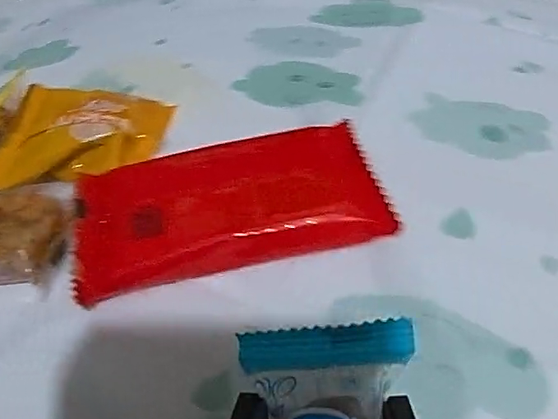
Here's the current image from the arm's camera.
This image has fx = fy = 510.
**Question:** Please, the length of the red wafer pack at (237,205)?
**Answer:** About 10.7 centimeters.

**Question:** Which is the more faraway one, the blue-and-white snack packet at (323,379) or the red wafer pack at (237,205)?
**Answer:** The red wafer pack.

